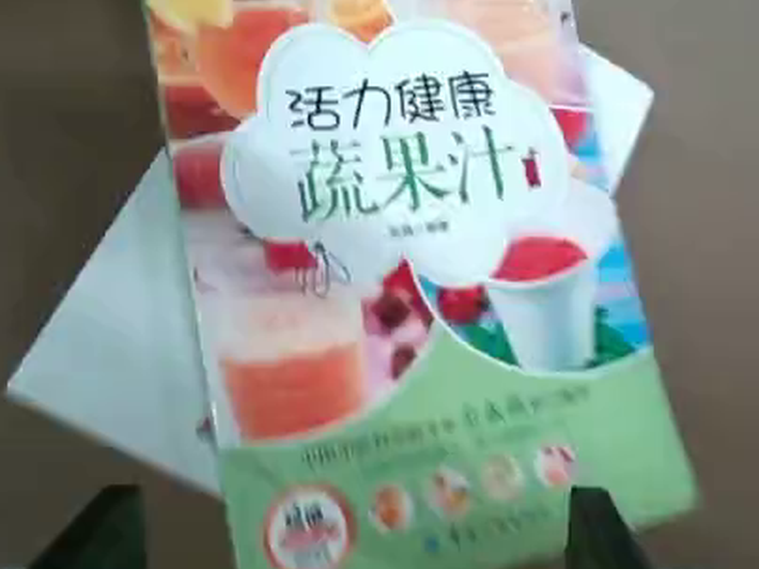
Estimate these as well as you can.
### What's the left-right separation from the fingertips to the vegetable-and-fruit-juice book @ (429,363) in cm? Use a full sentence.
The lateral offset of the vegetable-and-fruit-juice book from the gripper fingertips is 1.7 cm to the right.

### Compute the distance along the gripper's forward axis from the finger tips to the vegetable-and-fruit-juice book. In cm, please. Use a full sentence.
The gripper's remaining advance to be level with the vegetable-and-fruit-juice book is 11.5 cm.

